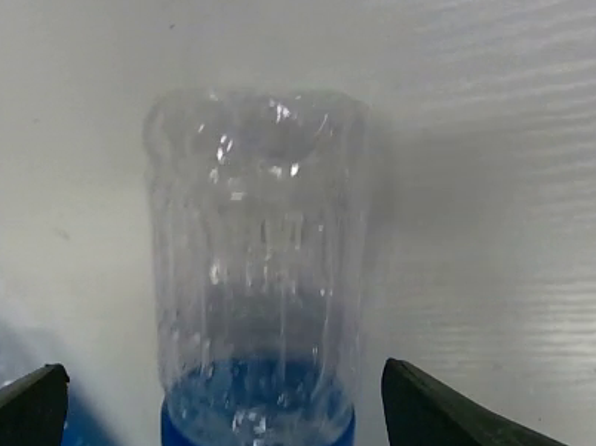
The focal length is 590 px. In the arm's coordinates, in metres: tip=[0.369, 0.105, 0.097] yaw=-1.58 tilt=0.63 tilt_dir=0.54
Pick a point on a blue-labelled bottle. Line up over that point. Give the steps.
Blue-labelled bottle: pixel (260, 185)
Going straight down, the gripper lands at: (296, 295)
Error right in the image ≈ -0.012 m
Error up in the image ≈ 0.038 m
Image right, in the arm's axes = (cos(yaw), sin(yaw)) = (cos(-1.58), sin(-1.58)) = (-0.009, -1.000)
Image up, in the arm's axes = (-sin(yaw), cos(yaw)) = (1.000, -0.009)
Move = error right × image right + error up × image up = -0.012 × (-0.009, -1.000) + 0.038 × (1.000, -0.009) = (0.038, 0.012) m
New position = tip + move = (0.369, 0.105) + (0.038, 0.012) = (0.407, 0.117) m
Length of the move = √(0.038² + 0.012²) = 0.040 m
Lined up to begin with (within 0.02 m)? 0.040 ≥ 0.02, so no
